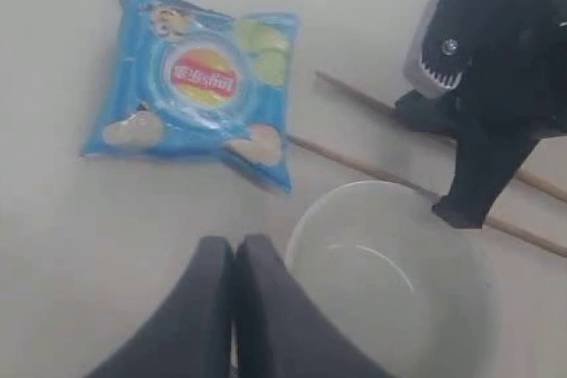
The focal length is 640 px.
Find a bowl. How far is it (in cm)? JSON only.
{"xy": [392, 284], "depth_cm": 38.9}
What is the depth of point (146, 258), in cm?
36.5
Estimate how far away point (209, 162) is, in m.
0.400
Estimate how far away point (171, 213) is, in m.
0.380
